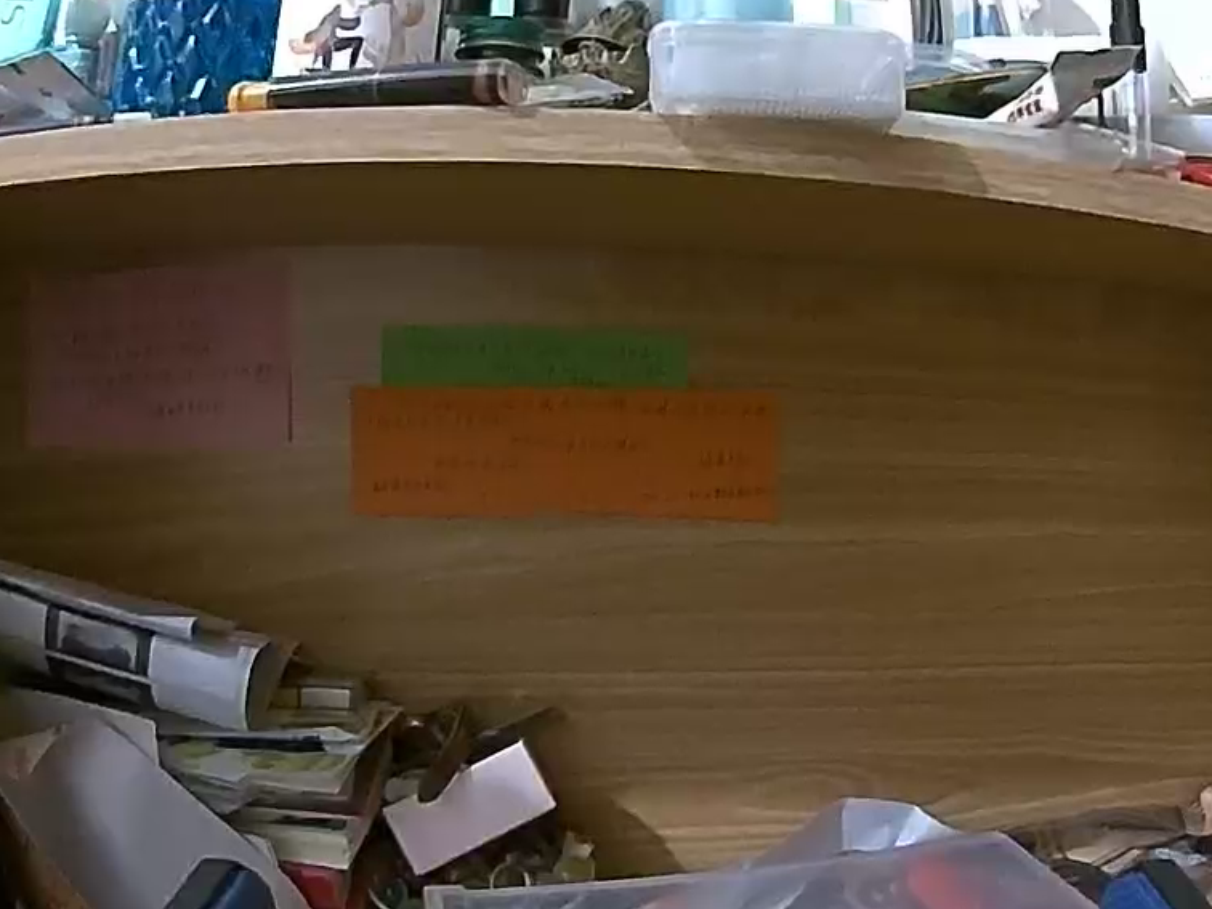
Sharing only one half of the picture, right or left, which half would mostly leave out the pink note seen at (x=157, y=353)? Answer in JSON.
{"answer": "right"}
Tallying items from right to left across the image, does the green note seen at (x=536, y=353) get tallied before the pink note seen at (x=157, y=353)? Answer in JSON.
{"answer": "yes"}
